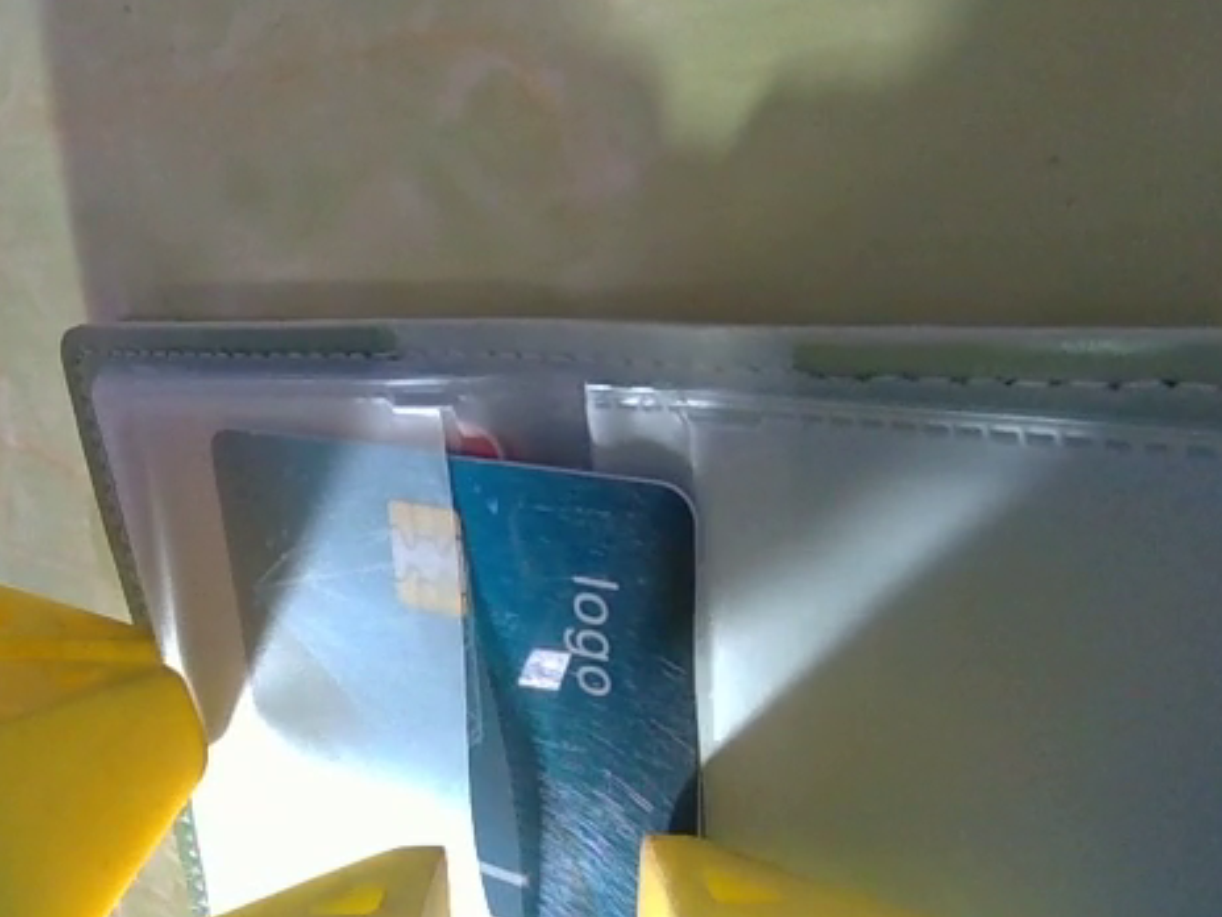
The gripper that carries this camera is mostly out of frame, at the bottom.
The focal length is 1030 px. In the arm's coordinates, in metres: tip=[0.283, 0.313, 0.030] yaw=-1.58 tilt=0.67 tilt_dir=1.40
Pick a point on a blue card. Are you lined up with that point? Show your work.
Blue card: pixel (528, 586)
Going straight down, the gripper lands at: (582, 857)
Offset right in the image ≈ -0.005 m
Offset up in the image ≈ 0.027 m
Image right, in the arm's axes = (cos(yaw), sin(yaw)) = (cos(-1.58), sin(-1.58)) = (-0.009, -1.000)
Image up, in the arm's axes = (-sin(yaw), cos(yaw)) = (1.000, -0.009)
Move = offset right × image right + offset up × image up = -0.005 × (-0.009, -1.000) + 0.027 × (1.000, -0.009) = (0.027, 0.005) m
Target = tip + move = (0.283, 0.313) + (0.027, 0.005) = (0.310, 0.318) m
Distance to move = √(0.027² + 0.005²) = 0.027 m
Lined up (within 0.02 m)? 0.027 ≥ 0.02, so no
